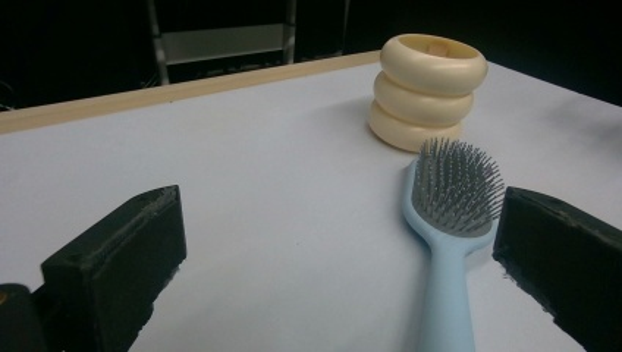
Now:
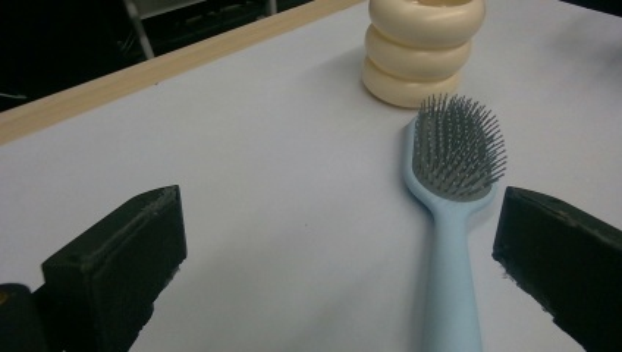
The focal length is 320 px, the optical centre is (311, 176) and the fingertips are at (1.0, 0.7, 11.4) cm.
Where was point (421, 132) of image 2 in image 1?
[422, 166]
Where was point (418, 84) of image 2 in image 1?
[422, 129]
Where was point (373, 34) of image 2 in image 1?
[382, 79]
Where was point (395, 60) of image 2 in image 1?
[401, 104]
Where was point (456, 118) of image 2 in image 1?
[458, 157]
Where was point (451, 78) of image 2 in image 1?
[453, 127]
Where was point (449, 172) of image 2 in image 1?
[449, 204]
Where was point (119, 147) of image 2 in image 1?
[122, 150]
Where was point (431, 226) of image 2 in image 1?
[427, 260]
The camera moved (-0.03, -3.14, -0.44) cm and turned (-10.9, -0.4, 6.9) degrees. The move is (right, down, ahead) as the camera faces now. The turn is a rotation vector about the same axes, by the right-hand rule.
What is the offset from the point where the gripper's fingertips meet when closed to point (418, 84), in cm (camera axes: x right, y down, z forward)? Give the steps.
Same point in image 1: (422, 129)
Lens distortion: small
Without the rotation = (422, 129) rotated by (10.9, 0.4, -6.9) degrees = (420, 50)
Disparity in y = 50 - 84 = -34 px
Pixels from centre = 50 - 176 = -126 px
Depth = (focal length × move down - pixels from centre × move ahead) / disparity = (320 × (-3.14) - (-126) × (-0.44)) / (-34) = (-1004.8 - 55.44) / (-34) = -1060.24 / (-34) = 31.2 cm
Right of the camera ≈ 10.6 cm
Down from the camera ≈ -9.0 cm
From the fingertips = (right, down, depth) - fingertips = (10.6, -9.0, 31.2) - (1.0, 0.7, 11.4) = (9.6, -9.7, 19.8) cm
Between the fingers? no
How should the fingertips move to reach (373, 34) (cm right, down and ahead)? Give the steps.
Same point in image 1: (382, 79)
Lens distortion: small
Without the rotation = (382, 79) rotated by (10.9, 0.4, -6.9) degrees = (373, -2)
Disparity in y = -2 - 34 = -36 px
Pixels from centre = -2 - 176 = -178 px
Depth = (focal length × move down - pixels from centre × move ahead) / disparity = (320 × (-3.14) - (-178) × (-0.44)) / (-36) = (-1004.8 - 78.32) / (-36) = -1083.12 / (-36) = 30.1 cm
Right of the camera = (x - centre x) × depth / focal length = (373 - 311) × 30.1 / 320 = 5.8 cm
Down from the camera = (y - centre y) × depth / focal length = (34 - 176) × 30.1 / 320 = -13.4 cm
From the fingertips = (right, down, depth) - fingertips = (5.8, -13.4, 30.1) - (1.0, 0.7, 11.4) = (4.8, -14.1, 18.7) cm
Between the fingers? no
